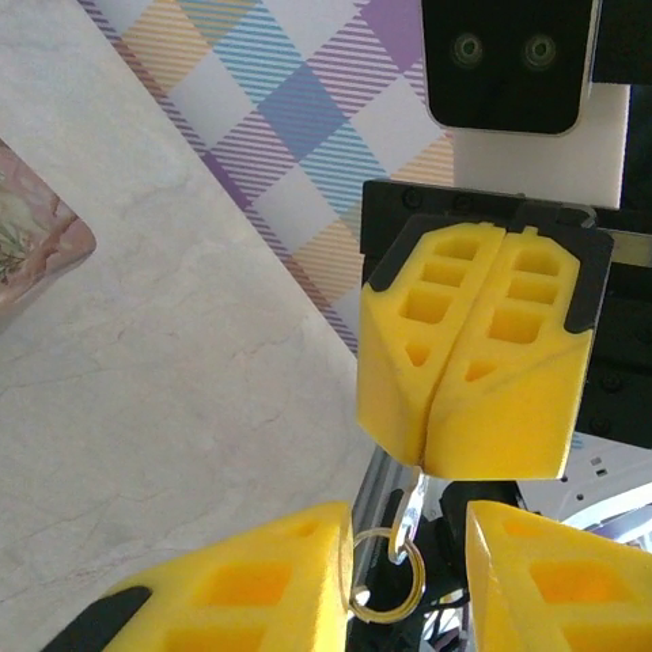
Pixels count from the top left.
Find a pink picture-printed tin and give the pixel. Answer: 12,239
